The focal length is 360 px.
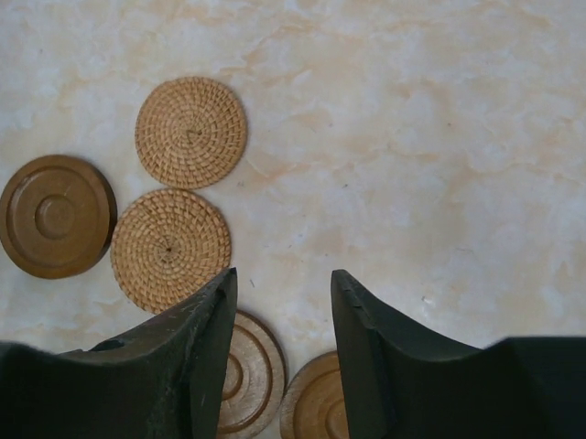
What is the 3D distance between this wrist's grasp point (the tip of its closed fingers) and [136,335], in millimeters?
78

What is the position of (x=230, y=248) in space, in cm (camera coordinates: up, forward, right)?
(-2.2, 29.8, -5.2)

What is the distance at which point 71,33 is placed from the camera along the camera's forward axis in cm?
32.7

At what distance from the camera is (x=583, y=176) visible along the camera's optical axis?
10.55 inches

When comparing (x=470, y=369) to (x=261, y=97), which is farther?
(x=261, y=97)

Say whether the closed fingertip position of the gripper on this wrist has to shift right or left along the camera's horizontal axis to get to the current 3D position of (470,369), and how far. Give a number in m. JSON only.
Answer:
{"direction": "right", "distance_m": 0.023}

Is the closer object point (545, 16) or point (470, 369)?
point (470, 369)

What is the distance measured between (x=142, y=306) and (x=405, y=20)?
0.32 m

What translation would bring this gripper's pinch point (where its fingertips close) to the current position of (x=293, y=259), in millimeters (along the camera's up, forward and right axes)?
(-10, 145, 4)

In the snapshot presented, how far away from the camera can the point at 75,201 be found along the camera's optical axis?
312 millimetres

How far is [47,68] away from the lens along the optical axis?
32.9 cm

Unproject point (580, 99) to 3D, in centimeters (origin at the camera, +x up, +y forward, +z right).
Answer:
(9.4, 27.0, 21.9)

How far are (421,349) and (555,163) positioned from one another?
0.921ft

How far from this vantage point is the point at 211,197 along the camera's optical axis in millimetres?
304

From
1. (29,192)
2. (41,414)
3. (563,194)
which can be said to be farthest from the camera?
(29,192)

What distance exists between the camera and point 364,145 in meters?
0.29

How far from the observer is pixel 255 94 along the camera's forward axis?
30.3 cm

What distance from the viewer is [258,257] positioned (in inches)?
11.71

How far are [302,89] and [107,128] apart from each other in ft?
0.58

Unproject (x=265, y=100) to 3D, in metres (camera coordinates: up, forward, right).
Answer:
(0.103, 0.301, -0.023)

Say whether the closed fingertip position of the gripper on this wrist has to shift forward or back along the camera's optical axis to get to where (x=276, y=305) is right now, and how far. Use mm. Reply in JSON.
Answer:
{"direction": "forward", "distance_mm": 145}

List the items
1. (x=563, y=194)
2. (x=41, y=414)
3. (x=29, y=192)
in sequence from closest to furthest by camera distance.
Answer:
(x=41, y=414)
(x=563, y=194)
(x=29, y=192)

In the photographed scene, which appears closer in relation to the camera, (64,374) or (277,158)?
(64,374)

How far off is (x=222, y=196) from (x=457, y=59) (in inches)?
8.64

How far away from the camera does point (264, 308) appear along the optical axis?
0.29 metres

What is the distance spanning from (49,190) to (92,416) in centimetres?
34.0

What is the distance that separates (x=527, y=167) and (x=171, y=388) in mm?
302
